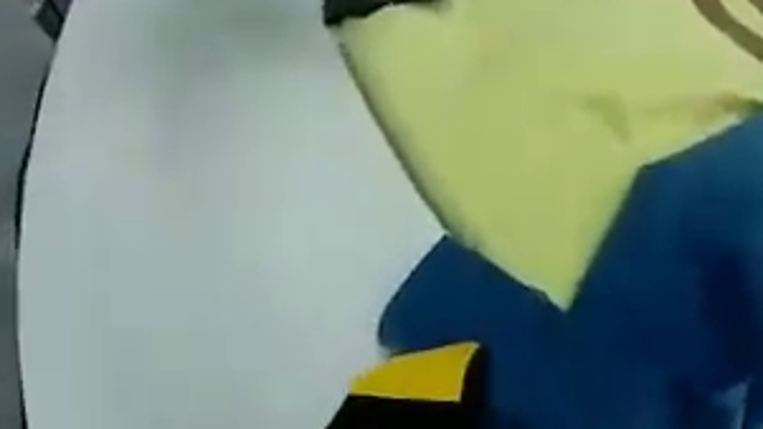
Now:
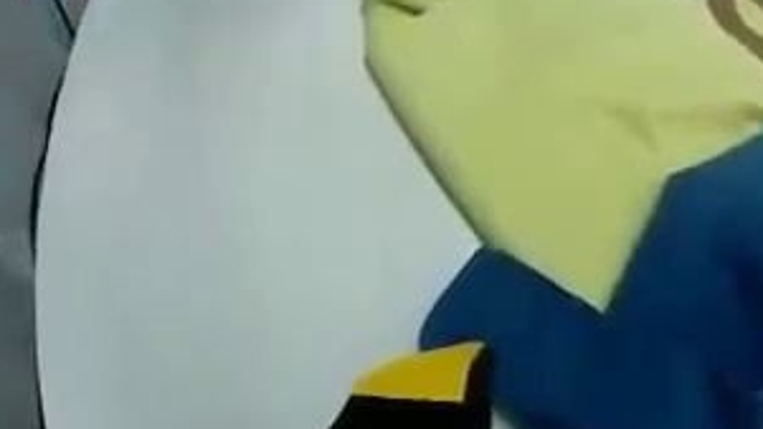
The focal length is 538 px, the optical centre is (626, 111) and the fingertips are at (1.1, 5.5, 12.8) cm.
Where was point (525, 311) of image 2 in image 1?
[485, 306]
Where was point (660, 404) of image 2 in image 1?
[620, 404]
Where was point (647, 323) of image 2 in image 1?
[612, 320]
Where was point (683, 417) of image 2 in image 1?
[644, 418]
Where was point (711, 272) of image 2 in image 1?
[679, 268]
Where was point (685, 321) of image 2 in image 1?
[651, 318]
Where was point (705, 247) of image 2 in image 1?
[676, 242]
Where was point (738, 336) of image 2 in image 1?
[705, 334]
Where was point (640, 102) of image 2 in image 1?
[615, 93]
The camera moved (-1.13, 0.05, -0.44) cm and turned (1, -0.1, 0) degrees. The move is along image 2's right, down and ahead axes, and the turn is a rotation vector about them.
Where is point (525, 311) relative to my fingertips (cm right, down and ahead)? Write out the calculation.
In image 1: (485, 306)
Lens distortion: too large to triangulate
Estimated depth: about 16.0 cm
Right of the camera: about -3.2 cm
Down from the camera: about 6.3 cm
Offset = (right, down, depth) - fingertips = (-3.2, 6.3, 16.0) - (1.1, 5.5, 12.8) = (-4.3, 0.8, 3.2) cm
Would the fingertips close on that exact spot? no
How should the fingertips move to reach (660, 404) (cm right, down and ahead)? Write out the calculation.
In image 1: (620, 404)
Lens distortion: too large to triangulate
Estimated depth: about 14.2 cm
Right of the camera: about 1.0 cm
Down from the camera: about 8.7 cm
Offset = (right, down, depth) - fingertips = (1.0, 8.7, 14.2) - (1.1, 5.5, 12.8) = (-0.1, 3.2, 1.4) cm
Would the fingertips close on that exact spot? no
